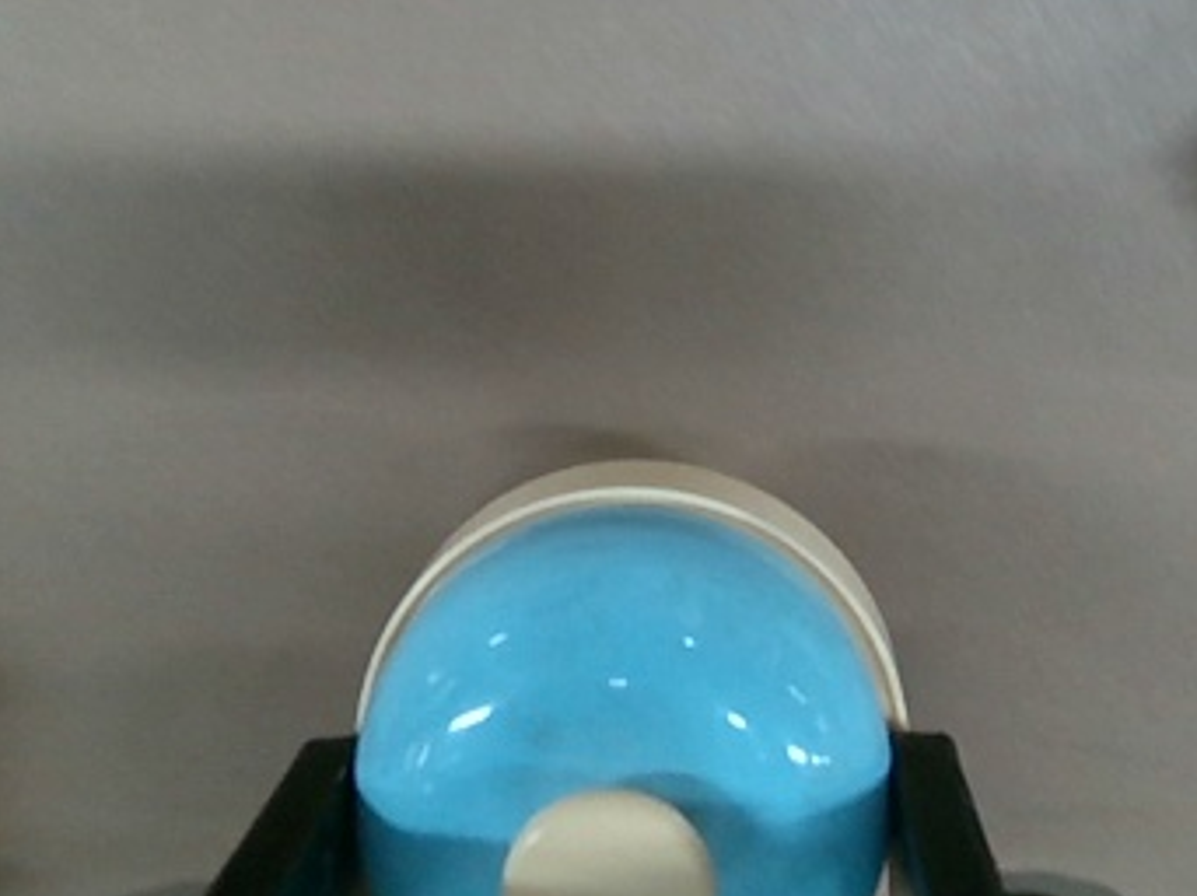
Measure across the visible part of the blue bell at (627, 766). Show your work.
Actual size ≈ 5.3 cm
Opposite edges: (361, 734), (883, 797)
Size in the image = √((883 - 361)² + (797 - 734)²) = 526 px
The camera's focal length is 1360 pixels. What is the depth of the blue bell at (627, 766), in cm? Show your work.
Distance from the camera = focal length × actual size / size in the image = 1360 × 5.3 / 526 = 13.7 cm
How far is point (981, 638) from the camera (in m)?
0.20
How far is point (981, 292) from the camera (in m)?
0.20
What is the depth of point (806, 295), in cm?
19.6
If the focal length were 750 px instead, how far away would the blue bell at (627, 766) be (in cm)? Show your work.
Distance from the camera = focal length × actual size / size in the image = 750 × 5.3 / 526 = 7.6 cm
